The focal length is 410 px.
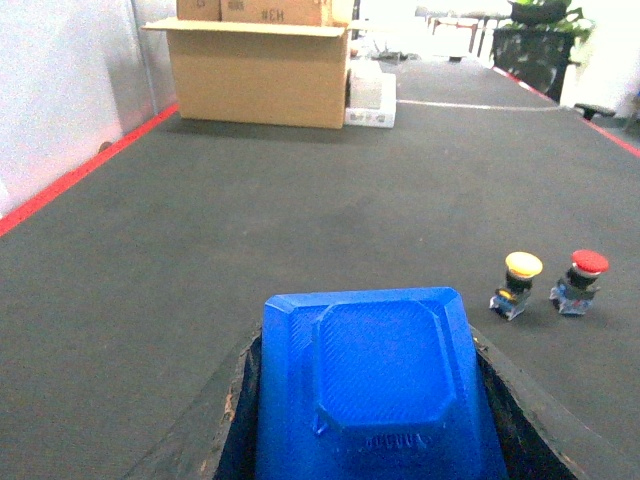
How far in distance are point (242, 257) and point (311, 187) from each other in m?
0.266

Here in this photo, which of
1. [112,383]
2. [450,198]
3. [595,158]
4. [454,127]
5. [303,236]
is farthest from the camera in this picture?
[454,127]

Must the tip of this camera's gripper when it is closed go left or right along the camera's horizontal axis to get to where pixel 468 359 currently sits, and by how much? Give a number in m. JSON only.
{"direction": "right", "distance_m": 0.021}

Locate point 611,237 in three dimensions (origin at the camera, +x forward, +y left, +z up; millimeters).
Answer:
(695, -484, 21)

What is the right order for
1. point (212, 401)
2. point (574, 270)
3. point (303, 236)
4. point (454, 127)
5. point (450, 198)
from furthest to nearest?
point (454, 127), point (450, 198), point (303, 236), point (574, 270), point (212, 401)

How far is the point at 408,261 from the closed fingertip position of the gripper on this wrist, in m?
0.519

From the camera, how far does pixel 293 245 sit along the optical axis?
637mm

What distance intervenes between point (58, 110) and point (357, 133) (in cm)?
68.7

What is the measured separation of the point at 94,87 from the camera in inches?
35.70

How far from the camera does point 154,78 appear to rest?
1159 mm

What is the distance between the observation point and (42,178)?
77.7cm

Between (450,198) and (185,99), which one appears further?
(185,99)

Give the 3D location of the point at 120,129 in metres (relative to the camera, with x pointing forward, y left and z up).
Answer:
(1.011, 0.526, 0.302)

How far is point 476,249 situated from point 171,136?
0.799m

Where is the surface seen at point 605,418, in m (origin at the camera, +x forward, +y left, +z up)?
(0.397, -0.270, -0.167)

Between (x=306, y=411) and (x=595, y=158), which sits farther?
(x=595, y=158)

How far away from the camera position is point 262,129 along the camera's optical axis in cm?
109.4

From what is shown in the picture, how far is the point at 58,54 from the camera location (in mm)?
799

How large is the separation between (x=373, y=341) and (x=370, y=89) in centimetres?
113.9

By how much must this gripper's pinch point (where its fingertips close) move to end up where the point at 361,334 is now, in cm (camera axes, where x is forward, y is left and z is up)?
(-2.1, 0.3, 0.6)

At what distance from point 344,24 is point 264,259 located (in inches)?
34.10

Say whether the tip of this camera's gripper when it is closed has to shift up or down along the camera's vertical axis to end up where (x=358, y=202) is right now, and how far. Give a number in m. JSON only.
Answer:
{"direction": "up", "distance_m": 0.111}

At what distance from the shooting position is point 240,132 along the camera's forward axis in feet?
3.516

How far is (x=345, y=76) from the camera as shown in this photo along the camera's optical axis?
3.456 feet

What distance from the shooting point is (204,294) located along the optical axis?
1.746ft

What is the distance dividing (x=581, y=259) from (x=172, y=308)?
0.503m
